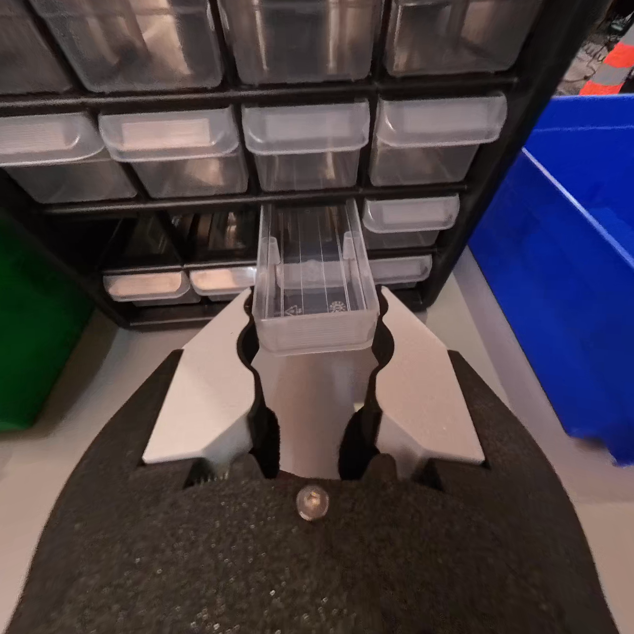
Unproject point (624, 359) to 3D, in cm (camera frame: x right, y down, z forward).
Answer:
(16.0, 2.2, 13.8)

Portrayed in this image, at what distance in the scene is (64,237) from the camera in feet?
0.519

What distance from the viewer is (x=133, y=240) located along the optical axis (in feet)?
0.651

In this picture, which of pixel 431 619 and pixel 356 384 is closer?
pixel 431 619

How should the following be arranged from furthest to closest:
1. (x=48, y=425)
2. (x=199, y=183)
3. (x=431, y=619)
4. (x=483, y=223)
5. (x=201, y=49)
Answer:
(x=483, y=223) → (x=48, y=425) → (x=199, y=183) → (x=201, y=49) → (x=431, y=619)

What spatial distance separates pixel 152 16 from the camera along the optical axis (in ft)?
0.294

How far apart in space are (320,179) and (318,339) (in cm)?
8.8

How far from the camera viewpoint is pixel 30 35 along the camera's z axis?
0.302 feet

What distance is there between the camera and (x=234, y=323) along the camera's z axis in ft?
0.344

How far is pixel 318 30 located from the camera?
3.78 inches

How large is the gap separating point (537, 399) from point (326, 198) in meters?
0.206

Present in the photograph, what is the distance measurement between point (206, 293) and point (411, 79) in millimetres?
165

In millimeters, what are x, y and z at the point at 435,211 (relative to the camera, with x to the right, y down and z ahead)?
(69, -62, 156)

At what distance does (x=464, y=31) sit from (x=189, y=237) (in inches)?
7.29

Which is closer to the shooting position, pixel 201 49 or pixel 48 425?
pixel 201 49

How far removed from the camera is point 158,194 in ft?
0.468

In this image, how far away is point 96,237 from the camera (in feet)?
0.600
